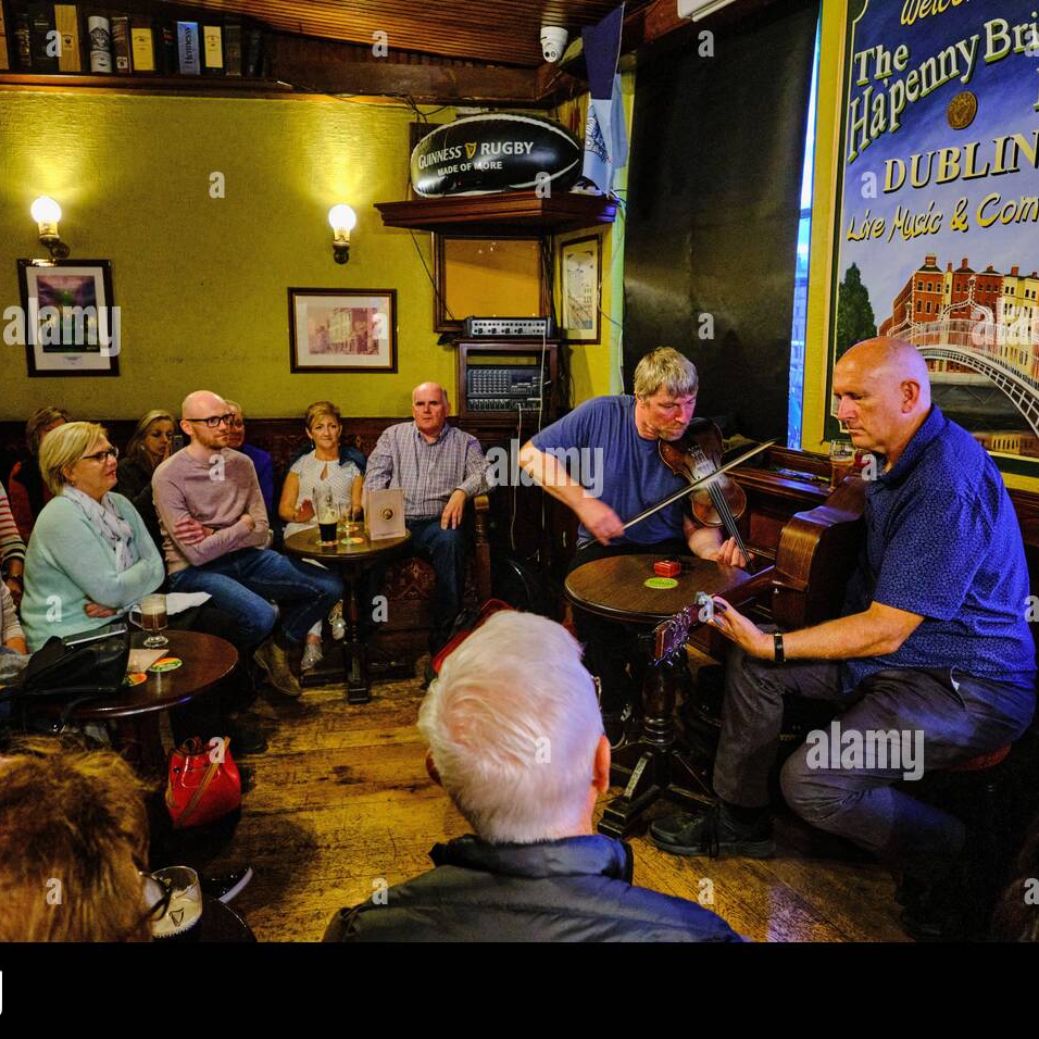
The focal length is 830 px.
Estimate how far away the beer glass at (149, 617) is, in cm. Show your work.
Edges: (150, 594), (151, 648)
Real span ≈ 18.1 cm
Span in pixels = sqrt((151 - 150)^2 + (648 - 594)^2) = 54 px
Distance from the camera = focal length * real span / span in pixels = 830 * 18.1 / 54 = 278.2 cm
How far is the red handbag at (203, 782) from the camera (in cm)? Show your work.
Edges: (197, 740), (197, 827)
Real span ≈ 25.4 cm
Span in pixels = 827 - 740 = 87 px
Distance from the camera = focal length * real span / span in pixels = 830 * 25.4 / 87 = 242.3 cm
